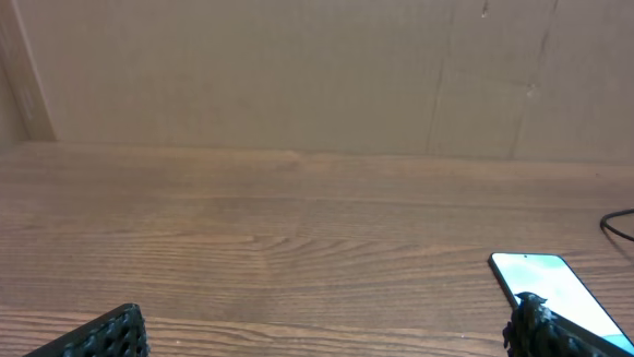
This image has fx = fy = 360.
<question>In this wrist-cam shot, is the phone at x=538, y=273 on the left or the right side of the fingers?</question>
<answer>right</answer>
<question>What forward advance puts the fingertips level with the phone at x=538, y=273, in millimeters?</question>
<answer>207</answer>
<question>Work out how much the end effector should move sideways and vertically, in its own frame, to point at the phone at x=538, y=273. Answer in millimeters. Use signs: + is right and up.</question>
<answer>217, -146</answer>
